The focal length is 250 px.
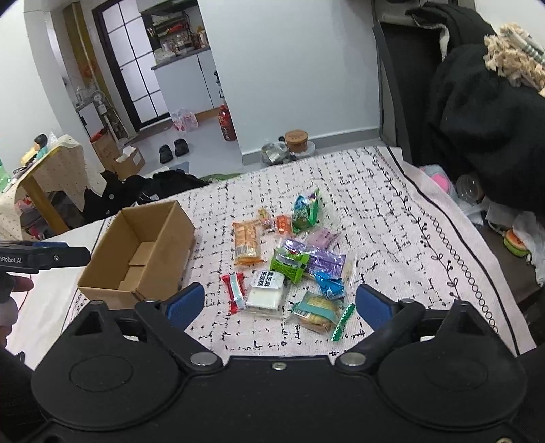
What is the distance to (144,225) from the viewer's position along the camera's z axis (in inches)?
19.29

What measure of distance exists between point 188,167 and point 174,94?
1148 millimetres

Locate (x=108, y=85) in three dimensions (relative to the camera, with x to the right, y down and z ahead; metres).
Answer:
(-2.187, -1.779, 2.342)

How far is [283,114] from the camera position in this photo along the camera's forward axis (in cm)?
144.2

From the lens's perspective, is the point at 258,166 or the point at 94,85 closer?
the point at 258,166

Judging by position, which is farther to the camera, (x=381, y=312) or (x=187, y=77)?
(x=187, y=77)

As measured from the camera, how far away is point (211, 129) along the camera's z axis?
7.172 ft

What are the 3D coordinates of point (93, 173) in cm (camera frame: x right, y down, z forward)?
(-91.5, -25.3, 99.6)

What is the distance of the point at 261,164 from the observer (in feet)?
5.074

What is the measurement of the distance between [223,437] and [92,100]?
3.389m

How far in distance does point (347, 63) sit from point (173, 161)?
149.1cm

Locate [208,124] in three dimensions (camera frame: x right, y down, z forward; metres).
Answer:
(-0.701, -0.995, 2.316)

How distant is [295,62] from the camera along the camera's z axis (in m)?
1.222

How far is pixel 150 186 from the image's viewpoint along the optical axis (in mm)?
1193

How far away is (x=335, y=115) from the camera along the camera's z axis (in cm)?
145.8

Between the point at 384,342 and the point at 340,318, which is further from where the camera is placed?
the point at 340,318

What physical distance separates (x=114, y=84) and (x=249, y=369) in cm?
360.1

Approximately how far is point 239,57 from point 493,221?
4.541 feet

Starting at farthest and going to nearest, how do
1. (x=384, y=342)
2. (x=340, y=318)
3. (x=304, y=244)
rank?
(x=304, y=244) > (x=340, y=318) > (x=384, y=342)

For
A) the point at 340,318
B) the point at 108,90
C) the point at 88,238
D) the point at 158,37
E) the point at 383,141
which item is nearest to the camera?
the point at 340,318

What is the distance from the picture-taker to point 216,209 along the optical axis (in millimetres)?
555

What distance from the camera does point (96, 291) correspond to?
31.5 centimetres

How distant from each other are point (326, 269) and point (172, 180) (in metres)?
1.148
